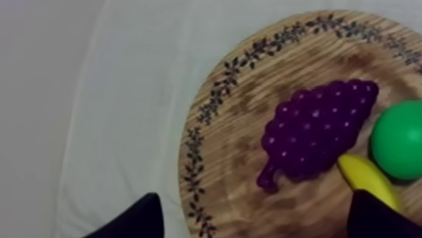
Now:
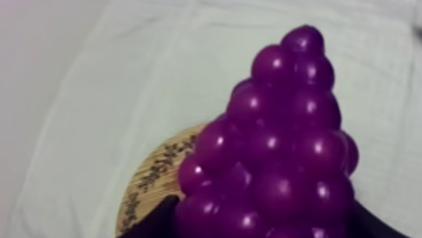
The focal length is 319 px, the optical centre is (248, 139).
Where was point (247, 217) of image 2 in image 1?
moved
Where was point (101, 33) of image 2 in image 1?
out of view
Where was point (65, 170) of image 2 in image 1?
[107, 127]
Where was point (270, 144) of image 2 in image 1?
moved
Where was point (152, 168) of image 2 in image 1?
[212, 93]
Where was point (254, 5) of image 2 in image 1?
out of view
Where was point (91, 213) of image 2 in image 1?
[146, 168]
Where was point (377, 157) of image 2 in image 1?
out of view
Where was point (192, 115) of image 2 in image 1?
[249, 24]
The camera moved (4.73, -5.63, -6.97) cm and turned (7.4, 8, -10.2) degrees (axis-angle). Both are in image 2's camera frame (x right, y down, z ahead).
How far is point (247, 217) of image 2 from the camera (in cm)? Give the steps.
Match in image 1: it moved, so can't triangulate
Estimated depth: about 10.0 cm
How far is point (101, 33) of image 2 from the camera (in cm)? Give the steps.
Match in image 1: out of view, so can't triangulate
Estimated depth: about 53.3 cm
